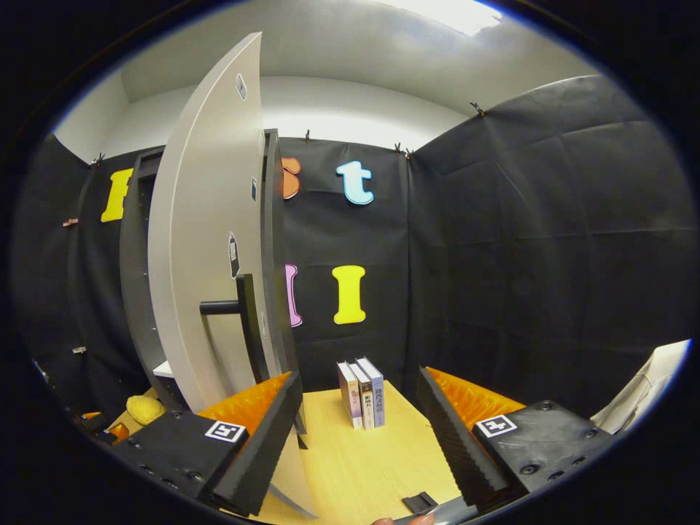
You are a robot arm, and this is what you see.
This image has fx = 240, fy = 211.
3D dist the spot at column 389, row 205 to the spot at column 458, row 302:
64.0 cm
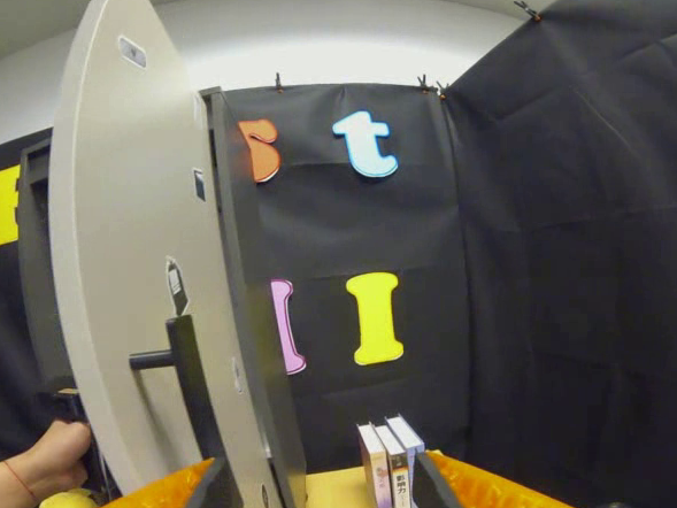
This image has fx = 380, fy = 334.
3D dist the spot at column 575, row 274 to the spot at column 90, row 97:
87.9 cm
